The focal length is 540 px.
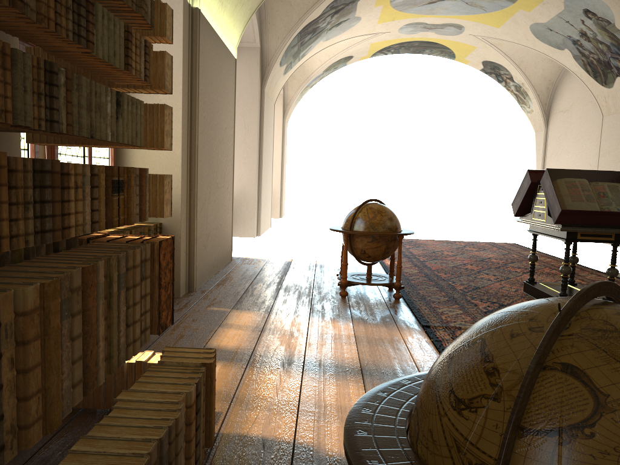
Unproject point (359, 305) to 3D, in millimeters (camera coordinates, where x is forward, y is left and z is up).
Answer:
(7372, -686, -854)

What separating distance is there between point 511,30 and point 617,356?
65.2 feet

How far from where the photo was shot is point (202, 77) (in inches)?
308

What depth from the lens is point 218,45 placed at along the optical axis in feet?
28.9

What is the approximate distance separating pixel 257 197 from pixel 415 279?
23.2ft

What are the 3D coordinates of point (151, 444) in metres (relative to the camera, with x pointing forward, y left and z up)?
(2.23, 0.66, -0.84)

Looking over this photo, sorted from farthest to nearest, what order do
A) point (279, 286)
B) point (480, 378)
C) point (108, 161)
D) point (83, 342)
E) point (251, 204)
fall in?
point (251, 204) → point (279, 286) → point (108, 161) → point (83, 342) → point (480, 378)

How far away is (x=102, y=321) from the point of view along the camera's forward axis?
2.47 m

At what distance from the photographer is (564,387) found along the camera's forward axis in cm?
117

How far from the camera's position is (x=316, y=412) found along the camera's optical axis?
3.92 m

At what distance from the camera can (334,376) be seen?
4.65 meters

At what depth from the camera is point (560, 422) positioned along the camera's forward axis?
113 cm

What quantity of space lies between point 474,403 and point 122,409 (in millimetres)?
1849

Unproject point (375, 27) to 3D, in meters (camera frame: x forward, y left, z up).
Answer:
(19.16, -2.34, 7.70)

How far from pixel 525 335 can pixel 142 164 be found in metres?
6.68

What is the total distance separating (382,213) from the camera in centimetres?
778

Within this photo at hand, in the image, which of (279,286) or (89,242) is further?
(279,286)

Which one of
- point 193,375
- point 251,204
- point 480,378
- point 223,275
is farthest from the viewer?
point 251,204

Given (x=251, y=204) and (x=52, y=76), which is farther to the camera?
(x=251, y=204)

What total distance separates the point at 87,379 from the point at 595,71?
19.0m

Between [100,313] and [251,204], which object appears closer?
[100,313]

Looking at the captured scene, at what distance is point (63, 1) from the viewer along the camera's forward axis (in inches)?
78.7

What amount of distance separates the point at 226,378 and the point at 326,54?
18862mm
